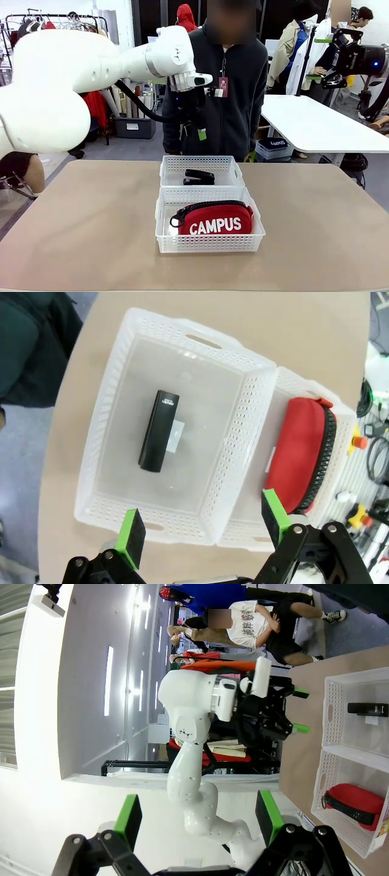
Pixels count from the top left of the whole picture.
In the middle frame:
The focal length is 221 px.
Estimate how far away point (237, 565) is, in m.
0.434
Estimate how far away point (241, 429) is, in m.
0.327
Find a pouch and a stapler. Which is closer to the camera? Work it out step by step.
Pouch: at (298, 452), depth ≈ 33.4 cm
Stapler: at (159, 430), depth ≈ 29.1 cm
Comparison: 29.1 < 33.4
Closer to the camera: stapler
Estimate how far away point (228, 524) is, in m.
0.382
